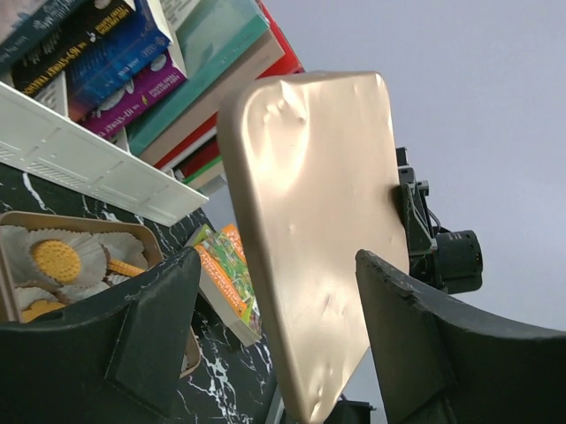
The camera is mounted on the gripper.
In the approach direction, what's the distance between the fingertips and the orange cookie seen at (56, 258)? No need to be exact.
Approx. 11 centimeters
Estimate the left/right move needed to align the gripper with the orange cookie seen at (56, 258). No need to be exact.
Left 23 centimeters
